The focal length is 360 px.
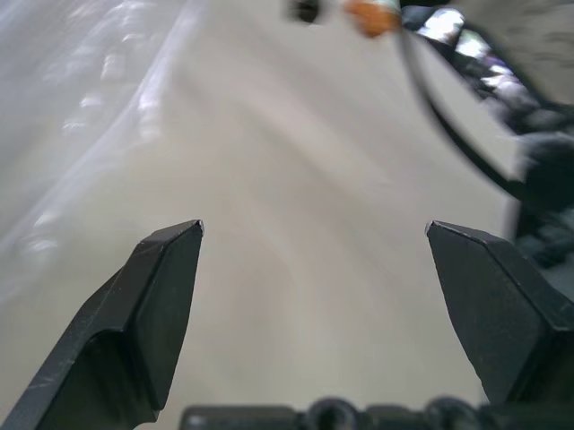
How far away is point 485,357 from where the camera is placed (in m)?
0.074

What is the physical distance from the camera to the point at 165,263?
7.3cm

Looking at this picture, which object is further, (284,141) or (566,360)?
(284,141)

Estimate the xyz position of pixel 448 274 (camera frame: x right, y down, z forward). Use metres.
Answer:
(0.043, 0.015, 0.092)

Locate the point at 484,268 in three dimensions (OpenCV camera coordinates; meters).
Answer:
(0.043, 0.011, 0.075)

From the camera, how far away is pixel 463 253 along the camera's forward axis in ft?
0.279

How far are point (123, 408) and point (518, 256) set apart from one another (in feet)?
0.273

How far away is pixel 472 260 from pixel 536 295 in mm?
18

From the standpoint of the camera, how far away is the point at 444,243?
3.73 inches

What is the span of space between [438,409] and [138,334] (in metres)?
0.052

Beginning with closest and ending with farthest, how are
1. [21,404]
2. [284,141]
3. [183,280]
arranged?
[21,404] < [183,280] < [284,141]

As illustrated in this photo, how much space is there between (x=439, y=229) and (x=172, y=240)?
0.232ft

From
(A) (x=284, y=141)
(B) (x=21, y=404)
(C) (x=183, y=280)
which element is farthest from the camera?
(A) (x=284, y=141)

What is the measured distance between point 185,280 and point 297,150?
0.139m

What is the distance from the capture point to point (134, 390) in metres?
0.065

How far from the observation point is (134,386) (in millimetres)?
65

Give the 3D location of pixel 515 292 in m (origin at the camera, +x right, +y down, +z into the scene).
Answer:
(0.043, 0.014, 0.065)

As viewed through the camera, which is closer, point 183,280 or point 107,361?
point 107,361

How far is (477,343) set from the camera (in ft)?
0.253

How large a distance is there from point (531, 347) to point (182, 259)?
0.072m

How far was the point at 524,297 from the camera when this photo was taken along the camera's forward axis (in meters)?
0.063

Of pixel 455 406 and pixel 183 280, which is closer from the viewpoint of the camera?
pixel 455 406

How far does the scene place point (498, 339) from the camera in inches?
2.76
